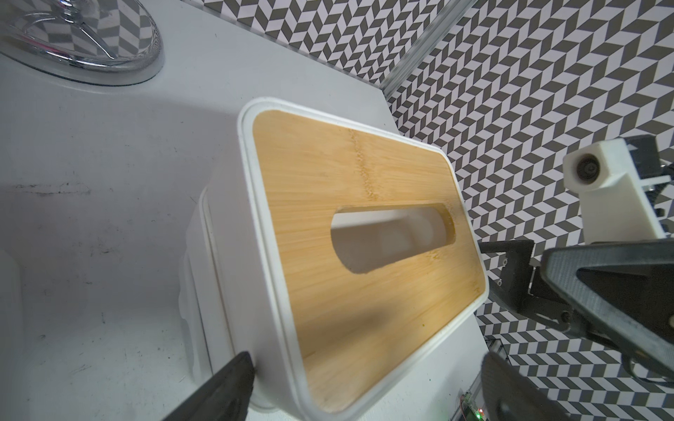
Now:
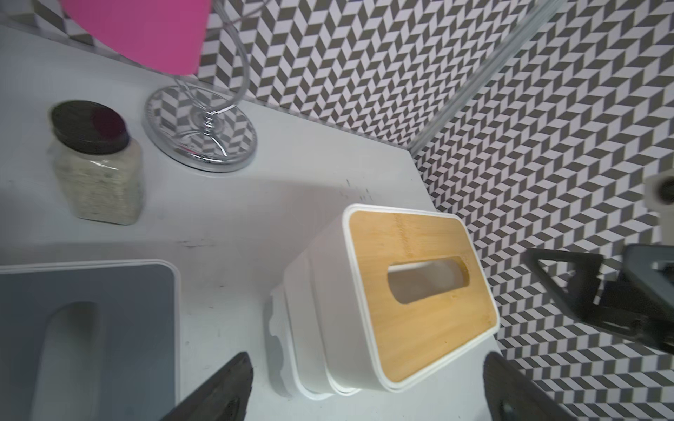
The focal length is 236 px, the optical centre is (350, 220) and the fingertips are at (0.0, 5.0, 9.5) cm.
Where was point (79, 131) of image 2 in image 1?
out of view
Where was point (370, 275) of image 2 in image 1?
[299, 225]
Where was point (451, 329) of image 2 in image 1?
[432, 301]
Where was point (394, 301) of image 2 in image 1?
[342, 270]
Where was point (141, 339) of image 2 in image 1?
out of view
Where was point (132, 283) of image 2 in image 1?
out of view
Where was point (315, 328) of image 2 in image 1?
[223, 314]
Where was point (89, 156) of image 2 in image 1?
out of view
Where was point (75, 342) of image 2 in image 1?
out of view
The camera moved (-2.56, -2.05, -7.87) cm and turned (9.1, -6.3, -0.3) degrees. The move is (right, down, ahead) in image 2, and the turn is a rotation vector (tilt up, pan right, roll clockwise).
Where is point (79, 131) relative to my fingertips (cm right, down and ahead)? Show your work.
Same point in image 1: out of view, so can't triangulate
Estimated depth ≈ 18.5 cm
Right of the camera ≈ -21.3 cm
Down from the camera ≈ -6.6 cm
Offset = (right, down, depth) − fingertips = (-21.3, -6.6, 18.5) − (0.0, 5.0, 9.5) = (-21.3, -11.6, 9.0) cm
Between the fingers? no
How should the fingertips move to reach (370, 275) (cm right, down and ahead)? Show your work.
Same point in image 1: (299, 225)
Lens distortion: small
Corrected for the turn = (299, 225) rotated by (-9.1, 6.3, 0.3) degrees = (325, 262)
Shift in x = 325 − 370 = -45 px
Pixels from centre = 325 − 350 = -25 px
Depth = (focal length × move right − pixels from centre × move ahead) ÷ shift = (236 × (-2.56) − (-25) × (-7.87)) ÷ (-45) = (-604.16 − 196.75) ÷ (-45) = -800.91 ÷ (-45) = 17.8 cm
Right of the camera ≈ 1.5 cm
Down from the camera ≈ 3.9 cm
Offset = (right, down, depth) − fingertips = (1.5, 3.9, 17.8) − (0.0, 5.0, 9.5) = (1.5, -1.1, 8.3) cm
Between the fingers? no
